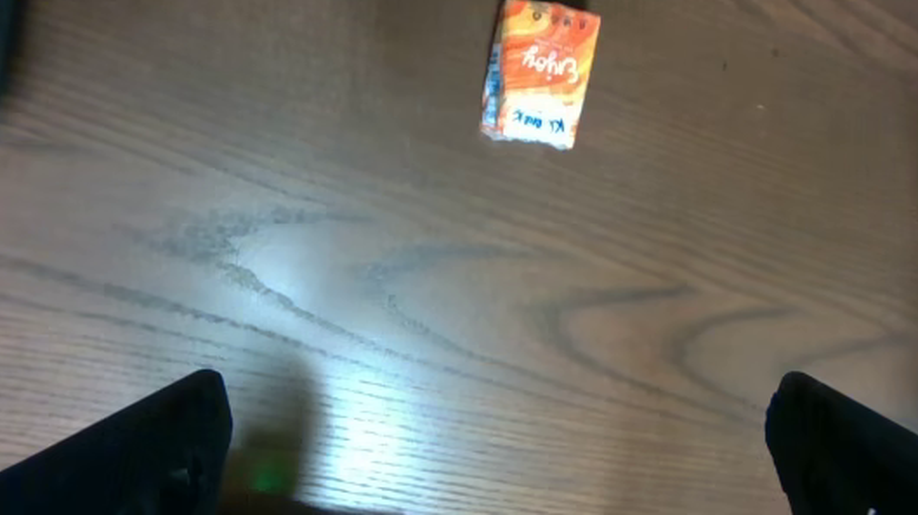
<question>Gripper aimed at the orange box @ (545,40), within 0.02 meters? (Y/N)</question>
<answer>N.</answer>
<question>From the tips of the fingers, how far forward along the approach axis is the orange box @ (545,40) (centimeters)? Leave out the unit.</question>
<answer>23.4</answer>
